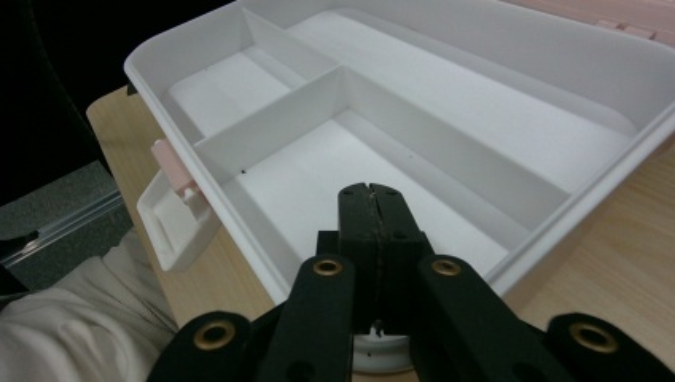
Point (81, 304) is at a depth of 33.8 cm.
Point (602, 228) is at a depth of 22.1 cm.
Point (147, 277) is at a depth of 36.6 cm.
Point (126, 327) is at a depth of 33.0 cm.
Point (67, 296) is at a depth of 34.4 cm.
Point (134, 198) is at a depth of 30.5 cm.
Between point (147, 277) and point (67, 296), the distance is 7.3 cm.
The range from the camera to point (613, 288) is 19.7 cm.
